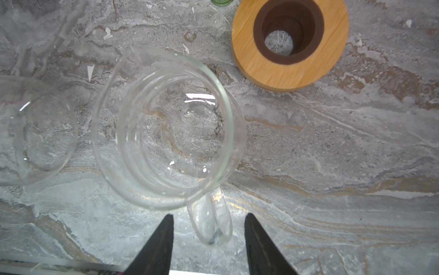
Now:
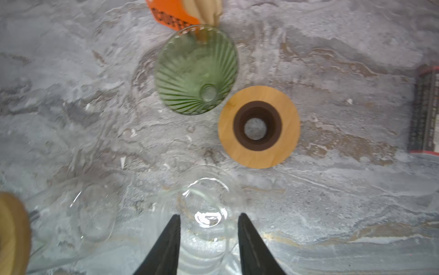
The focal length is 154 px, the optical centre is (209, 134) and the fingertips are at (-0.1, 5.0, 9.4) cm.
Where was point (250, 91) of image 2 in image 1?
out of view
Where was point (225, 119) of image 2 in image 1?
[243, 15]
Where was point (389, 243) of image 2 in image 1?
[412, 198]
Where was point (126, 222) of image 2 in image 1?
[90, 150]
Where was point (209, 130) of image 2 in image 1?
[215, 41]
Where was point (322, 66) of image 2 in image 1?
out of view
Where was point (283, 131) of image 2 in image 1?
[324, 39]
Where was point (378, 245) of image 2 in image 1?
[398, 200]
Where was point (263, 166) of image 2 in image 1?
[286, 86]
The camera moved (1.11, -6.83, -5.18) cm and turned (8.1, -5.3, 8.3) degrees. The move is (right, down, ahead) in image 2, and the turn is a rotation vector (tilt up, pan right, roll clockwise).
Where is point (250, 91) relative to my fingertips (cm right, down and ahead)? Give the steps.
In image 1: out of view, so can't triangulate
Estimated depth ≈ 20.2 cm
Right of the camera ≈ 5.4 cm
Down from the camera ≈ -5.3 cm
From the fingertips = (right, down, depth) − fingertips = (5.4, -5.3, 20.2) − (-0.1, 5.0, 9.4) = (5.5, -10.3, 10.8) cm
Between the fingers? no
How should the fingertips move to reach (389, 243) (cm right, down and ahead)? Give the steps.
In image 1: (412, 198)
Lens distortion: small
Corrected for the turn = (412, 198) rotated by (-8.1, 5.3, -8.3) degrees = (484, 199)
Disparity in x = 484 − 389 = 95 px
Pixels from centre = 484 − 209 = 275 px
Depth = (focal length × move right − pixels from centre × move ahead) ÷ disparity = (154 × 1.11 − 275 × (-5.18)) ÷ 95 = (170.94 − (-1424.5)) ÷ 95 = 1595.44 ÷ 95 = 16.8 cm
Right of the camera ≈ 19.8 cm
Down from the camera ≈ 11.1 cm
From the fingertips = (right, down, depth) − fingertips = (19.8, 11.1, 16.8) − (-0.1, 5.0, 9.4) = (19.9, 6.1, 7.4) cm
Between the fingers? no
